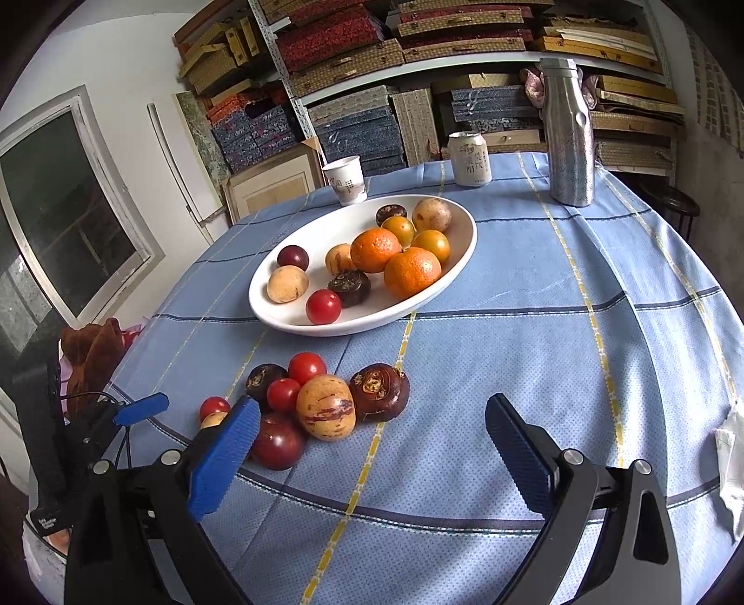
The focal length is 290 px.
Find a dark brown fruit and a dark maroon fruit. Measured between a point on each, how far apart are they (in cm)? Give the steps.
Dark brown fruit: at (381, 393), depth ~ 17.7 cm
Dark maroon fruit: at (278, 441), depth ~ 15.8 cm
Difference across the image ~ 6.9 cm
Depth difference = 17.7 - 15.8 = 1.9 cm
Straight-line distance = sqrt(difference across the image**2 + depth difference**2) = sqrt(6.9**2 + 1.9**2) = 7.2 cm
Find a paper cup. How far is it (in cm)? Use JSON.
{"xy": [346, 179], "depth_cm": 46.9}
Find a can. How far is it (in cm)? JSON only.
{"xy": [469, 158], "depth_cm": 38.1}
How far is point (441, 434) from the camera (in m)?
0.164
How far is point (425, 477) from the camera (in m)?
0.146
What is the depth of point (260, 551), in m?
0.128
